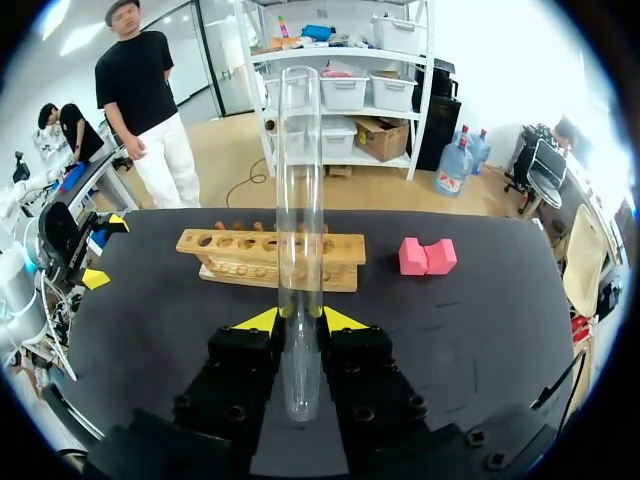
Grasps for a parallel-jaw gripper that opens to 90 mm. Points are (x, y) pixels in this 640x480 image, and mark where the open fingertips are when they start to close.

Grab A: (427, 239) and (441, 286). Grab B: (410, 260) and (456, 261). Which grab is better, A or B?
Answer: A

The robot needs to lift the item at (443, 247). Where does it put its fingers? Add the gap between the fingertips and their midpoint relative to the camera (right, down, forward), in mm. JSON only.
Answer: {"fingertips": [[424, 245], [429, 279]], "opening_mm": 62, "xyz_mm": [183, 44, 285]}

